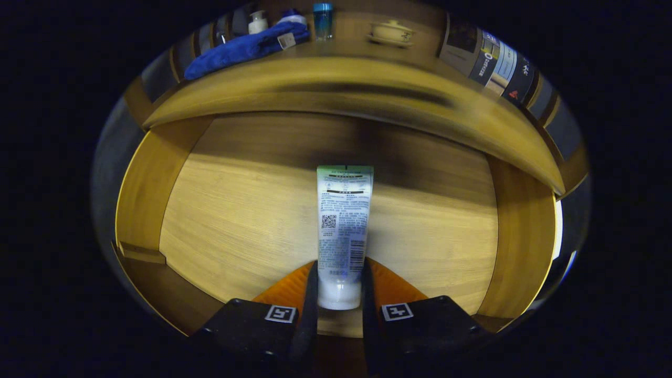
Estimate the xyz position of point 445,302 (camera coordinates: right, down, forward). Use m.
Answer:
(0.055, 0.064, 0.060)

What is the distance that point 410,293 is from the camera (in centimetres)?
8.3

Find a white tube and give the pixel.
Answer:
(344, 220)

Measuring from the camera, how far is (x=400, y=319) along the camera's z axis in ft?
0.176

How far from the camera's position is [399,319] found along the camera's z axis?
5.4 cm

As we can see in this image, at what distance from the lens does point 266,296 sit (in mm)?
81

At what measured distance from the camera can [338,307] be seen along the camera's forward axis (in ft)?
0.355

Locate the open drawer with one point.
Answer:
(220, 220)

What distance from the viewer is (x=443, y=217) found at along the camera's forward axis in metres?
0.164

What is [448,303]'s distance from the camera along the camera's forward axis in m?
0.058

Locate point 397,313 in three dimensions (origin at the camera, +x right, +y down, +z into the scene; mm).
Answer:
(27, 64, 59)

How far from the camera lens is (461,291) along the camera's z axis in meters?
0.132
